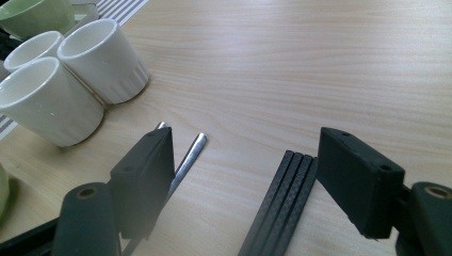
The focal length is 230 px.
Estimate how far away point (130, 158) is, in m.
0.07
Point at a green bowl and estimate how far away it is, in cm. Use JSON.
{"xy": [30, 17], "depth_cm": 35.1}
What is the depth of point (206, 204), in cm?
16.3
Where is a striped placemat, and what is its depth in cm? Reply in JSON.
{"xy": [109, 11], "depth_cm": 43.7}
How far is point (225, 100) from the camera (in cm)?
21.8
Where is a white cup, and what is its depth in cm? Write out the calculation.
Pixel: (47, 102)
Endpoints: (15, 72), (81, 140)
Span in pixels = √((81 − 15)² + (140 − 72)²) = 95 px
Actual span ≈ 8.6 cm
Distance = focal length × actual span ÷ span in pixels = 230 × 8.6 ÷ 95 = 20.8 cm
